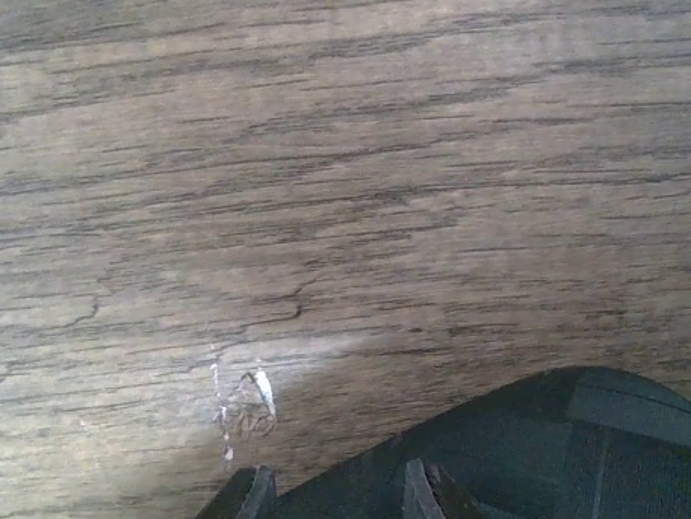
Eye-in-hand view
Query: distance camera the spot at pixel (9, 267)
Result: 128 millimetres.
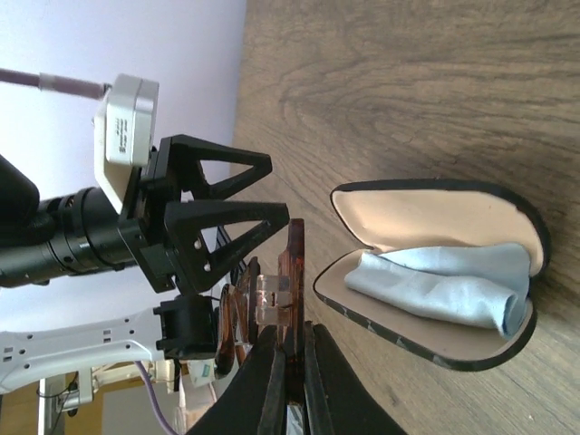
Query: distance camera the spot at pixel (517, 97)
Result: 191 millimetres.
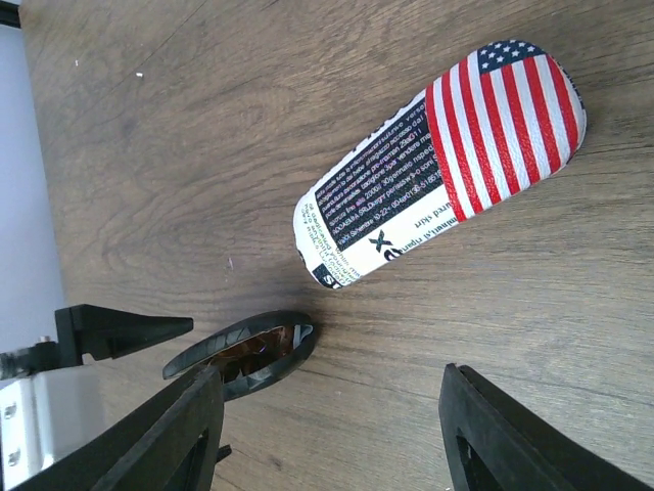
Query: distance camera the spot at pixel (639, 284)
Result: 160 millimetres.
